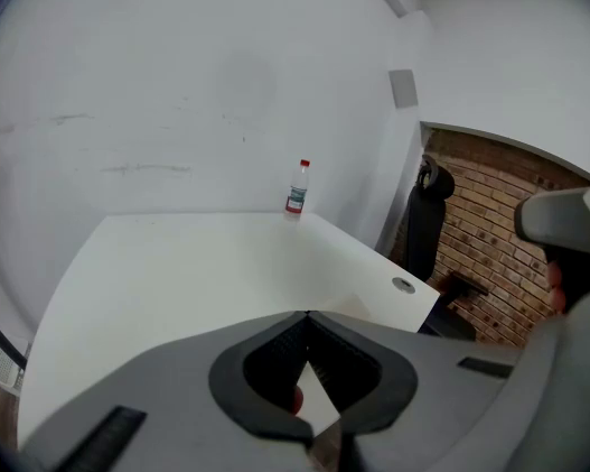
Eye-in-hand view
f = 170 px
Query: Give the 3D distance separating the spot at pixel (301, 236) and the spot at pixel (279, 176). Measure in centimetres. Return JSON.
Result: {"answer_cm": 25.5}
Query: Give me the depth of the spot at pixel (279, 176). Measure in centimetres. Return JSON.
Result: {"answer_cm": 61.9}
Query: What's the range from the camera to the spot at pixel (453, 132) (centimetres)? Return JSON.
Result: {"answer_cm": 66.7}
